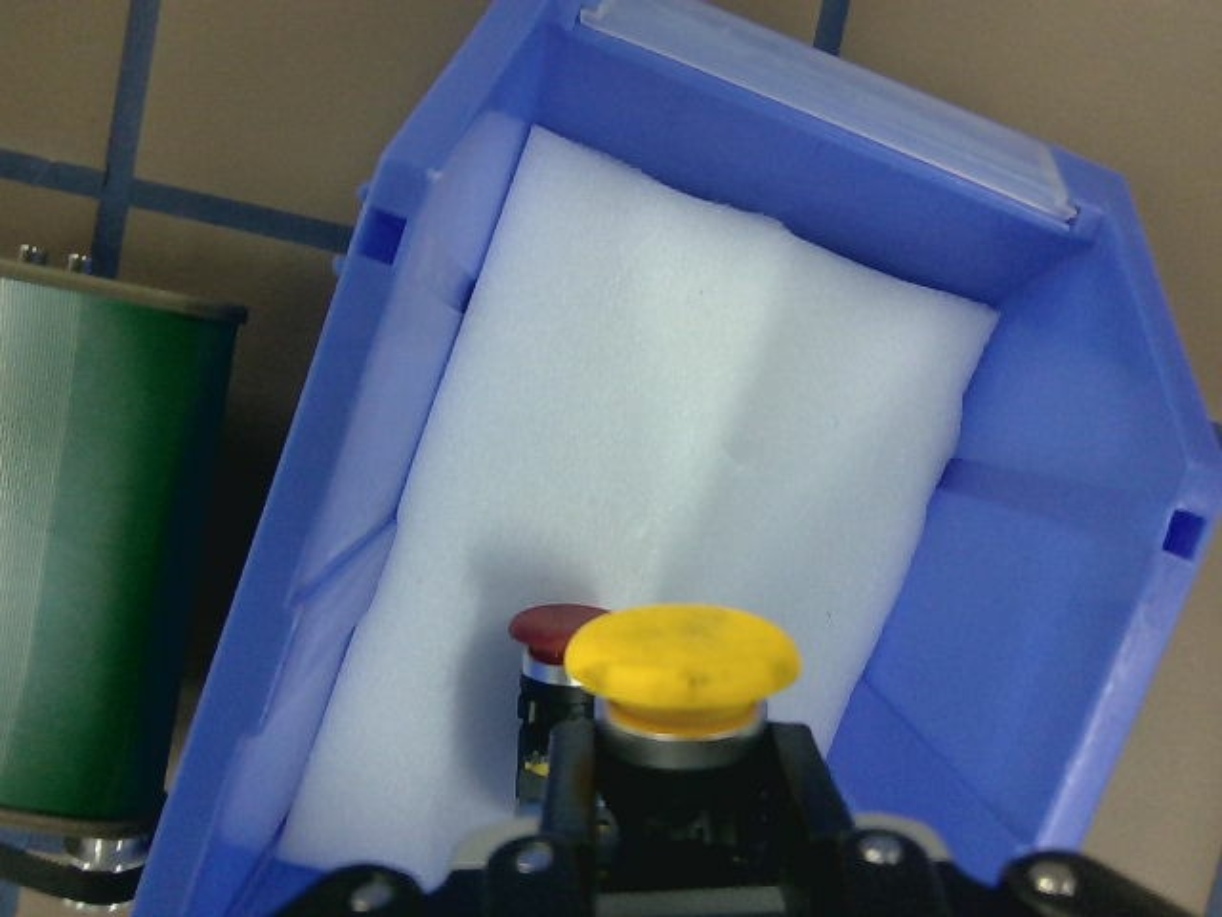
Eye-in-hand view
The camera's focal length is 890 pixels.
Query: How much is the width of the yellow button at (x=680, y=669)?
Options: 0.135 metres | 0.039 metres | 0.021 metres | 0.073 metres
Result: 0.039 metres
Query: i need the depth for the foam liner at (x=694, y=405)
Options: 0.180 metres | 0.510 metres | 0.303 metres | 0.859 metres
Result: 0.303 metres
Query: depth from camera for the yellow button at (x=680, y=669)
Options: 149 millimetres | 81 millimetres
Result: 149 millimetres
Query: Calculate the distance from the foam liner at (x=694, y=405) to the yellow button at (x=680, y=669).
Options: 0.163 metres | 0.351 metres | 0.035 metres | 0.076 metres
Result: 0.163 metres
